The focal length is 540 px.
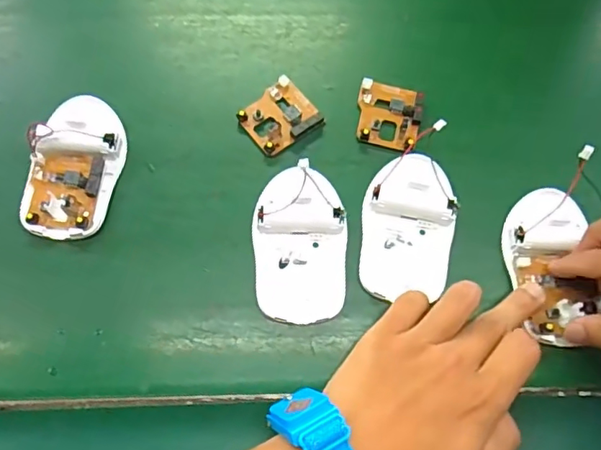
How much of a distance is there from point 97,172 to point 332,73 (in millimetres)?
180

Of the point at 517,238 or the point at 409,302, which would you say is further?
the point at 517,238

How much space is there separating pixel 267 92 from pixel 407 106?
0.10 m

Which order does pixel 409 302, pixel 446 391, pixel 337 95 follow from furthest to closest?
pixel 337 95, pixel 409 302, pixel 446 391

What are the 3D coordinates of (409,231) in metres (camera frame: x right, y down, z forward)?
(0.070, 0.004, 0.347)

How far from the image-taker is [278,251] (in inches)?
13.22

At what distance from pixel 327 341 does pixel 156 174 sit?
0.16 metres

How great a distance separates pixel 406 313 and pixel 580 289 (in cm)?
11.9

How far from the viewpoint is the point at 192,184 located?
354 mm

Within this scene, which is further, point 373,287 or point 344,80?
point 344,80

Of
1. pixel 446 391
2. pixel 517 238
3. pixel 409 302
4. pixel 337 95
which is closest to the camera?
pixel 446 391

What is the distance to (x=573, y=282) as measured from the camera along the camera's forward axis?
33.6cm

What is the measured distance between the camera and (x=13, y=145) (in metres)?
0.35

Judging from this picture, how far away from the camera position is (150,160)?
35.7cm

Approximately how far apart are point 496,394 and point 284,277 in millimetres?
134

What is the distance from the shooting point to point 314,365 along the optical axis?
314mm

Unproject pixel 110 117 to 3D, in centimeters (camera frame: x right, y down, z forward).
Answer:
(-12.9, -7.3, 36.1)

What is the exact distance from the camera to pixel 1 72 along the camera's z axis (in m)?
0.37

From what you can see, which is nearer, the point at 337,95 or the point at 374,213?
the point at 374,213

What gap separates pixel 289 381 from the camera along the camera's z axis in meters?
0.31

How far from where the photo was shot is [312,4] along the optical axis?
16.61 inches

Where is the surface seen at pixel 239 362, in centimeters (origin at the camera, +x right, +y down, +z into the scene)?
(-3.6, 8.1, 31.4)
